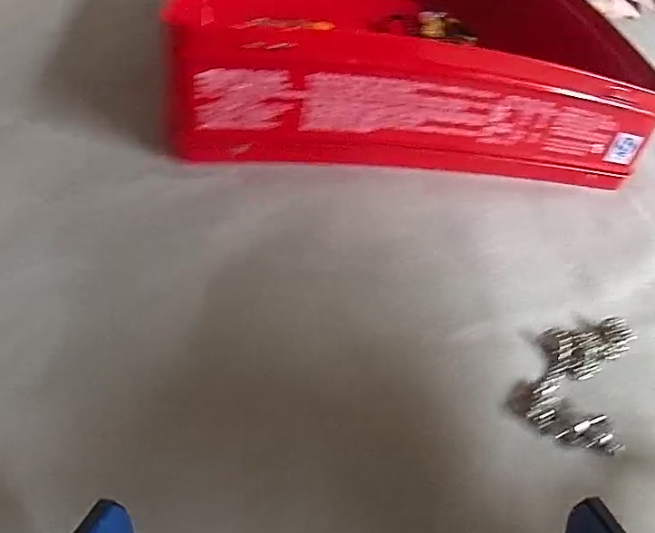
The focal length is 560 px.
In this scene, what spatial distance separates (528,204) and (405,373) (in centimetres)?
12.2

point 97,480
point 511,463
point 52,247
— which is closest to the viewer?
point 97,480

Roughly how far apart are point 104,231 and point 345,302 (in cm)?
9.9

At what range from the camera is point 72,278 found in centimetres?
19.3

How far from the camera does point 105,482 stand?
14.6cm

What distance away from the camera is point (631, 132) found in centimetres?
25.4

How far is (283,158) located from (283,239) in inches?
1.92

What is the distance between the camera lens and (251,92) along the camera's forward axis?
0.722ft

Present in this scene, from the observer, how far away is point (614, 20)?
1.680ft

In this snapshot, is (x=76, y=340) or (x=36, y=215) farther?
(x=36, y=215)

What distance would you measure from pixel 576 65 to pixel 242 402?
0.306 metres

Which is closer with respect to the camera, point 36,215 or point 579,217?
point 36,215

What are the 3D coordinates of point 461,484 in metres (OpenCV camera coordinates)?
(0.042, 0.068, 0.162)

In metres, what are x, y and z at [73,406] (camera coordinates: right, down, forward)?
(-0.082, 0.042, 0.161)

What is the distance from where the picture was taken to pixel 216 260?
207mm

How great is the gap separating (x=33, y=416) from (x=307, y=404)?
0.296 ft

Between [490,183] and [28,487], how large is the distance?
0.772 feet

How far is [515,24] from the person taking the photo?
0.397 m

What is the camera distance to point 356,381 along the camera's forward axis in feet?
0.595

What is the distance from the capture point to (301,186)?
0.790 feet

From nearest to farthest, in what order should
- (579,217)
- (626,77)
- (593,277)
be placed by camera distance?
(593,277), (579,217), (626,77)

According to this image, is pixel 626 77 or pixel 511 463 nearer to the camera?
pixel 511 463

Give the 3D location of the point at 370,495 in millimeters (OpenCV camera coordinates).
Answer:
(13, 68, 156)
